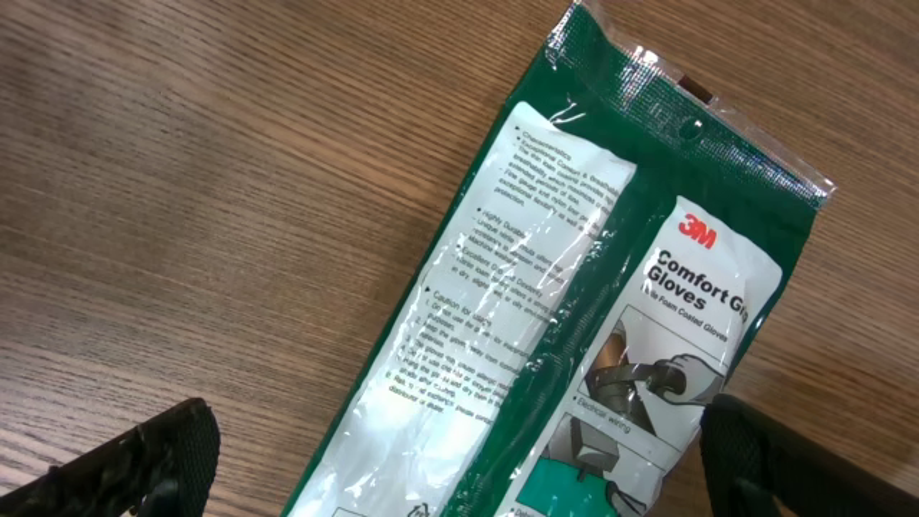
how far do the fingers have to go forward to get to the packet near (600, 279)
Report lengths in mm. The packet near (600, 279) is 83 millimetres ahead.
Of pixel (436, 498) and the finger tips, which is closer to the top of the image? The finger tips are closer to the top edge than pixel (436, 498).
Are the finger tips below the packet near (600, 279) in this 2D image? Yes.
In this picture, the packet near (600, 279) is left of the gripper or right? From what I can see, right.
